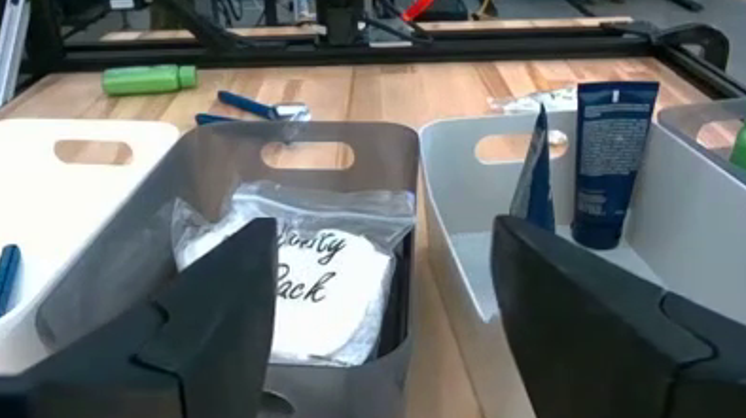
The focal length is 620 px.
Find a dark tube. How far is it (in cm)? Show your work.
Pixel: (612, 163)
Edges: (608, 247), (618, 81)
Span in the image = sqrt((618 - 608)^2 + (247 - 81)^2) = 166 px
Actual span ≈ 10.1 cm
Depth = focal length * actual span / span in the image = 620 * 10.1 / 166 = 37.7 cm
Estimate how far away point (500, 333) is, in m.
0.22
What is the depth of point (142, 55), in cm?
74.6
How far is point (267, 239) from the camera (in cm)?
9.7
